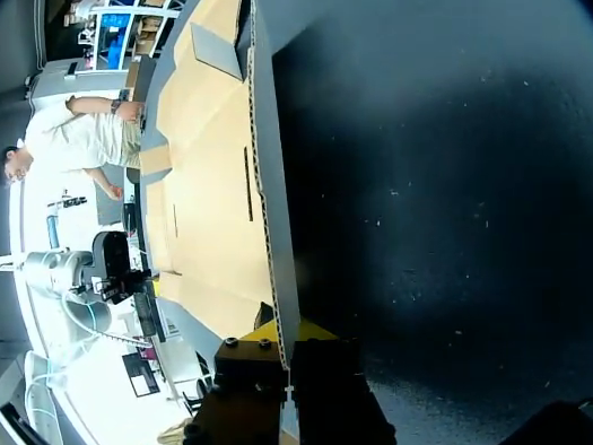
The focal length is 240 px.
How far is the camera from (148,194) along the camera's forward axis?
320 millimetres

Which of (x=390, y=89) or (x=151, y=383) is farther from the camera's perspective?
(x=151, y=383)

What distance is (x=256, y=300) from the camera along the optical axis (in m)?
0.137

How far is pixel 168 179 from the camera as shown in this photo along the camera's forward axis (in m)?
0.291

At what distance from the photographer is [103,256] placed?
0.269 metres

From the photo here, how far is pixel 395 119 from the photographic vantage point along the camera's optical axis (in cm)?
6.6

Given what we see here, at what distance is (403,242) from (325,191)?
3.6 cm

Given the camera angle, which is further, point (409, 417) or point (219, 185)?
point (219, 185)

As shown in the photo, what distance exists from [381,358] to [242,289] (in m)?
0.102

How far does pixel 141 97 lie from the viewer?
151.9cm

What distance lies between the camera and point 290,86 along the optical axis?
0.100 meters

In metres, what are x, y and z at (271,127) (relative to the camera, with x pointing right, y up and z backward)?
(-0.008, 0.030, -0.071)

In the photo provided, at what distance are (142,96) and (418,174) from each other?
2.280 m

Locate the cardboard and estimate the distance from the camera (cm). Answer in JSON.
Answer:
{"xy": [210, 186], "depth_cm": 17.8}

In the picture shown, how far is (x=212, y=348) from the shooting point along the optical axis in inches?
8.72

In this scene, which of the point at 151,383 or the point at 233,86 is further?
the point at 151,383

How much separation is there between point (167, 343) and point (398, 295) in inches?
136.57

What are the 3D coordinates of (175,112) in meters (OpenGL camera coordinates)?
(-0.157, 0.147, -0.260)
